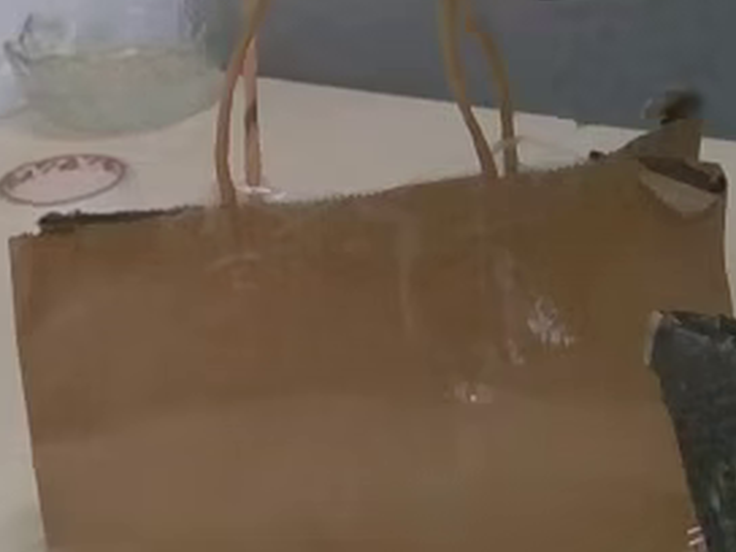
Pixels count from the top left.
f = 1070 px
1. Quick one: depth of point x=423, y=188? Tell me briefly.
29.0 cm, roughly.
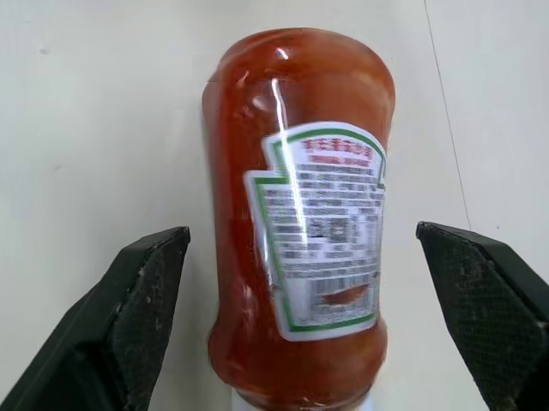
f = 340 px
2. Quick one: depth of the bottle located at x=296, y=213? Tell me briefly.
8.7 cm, roughly.
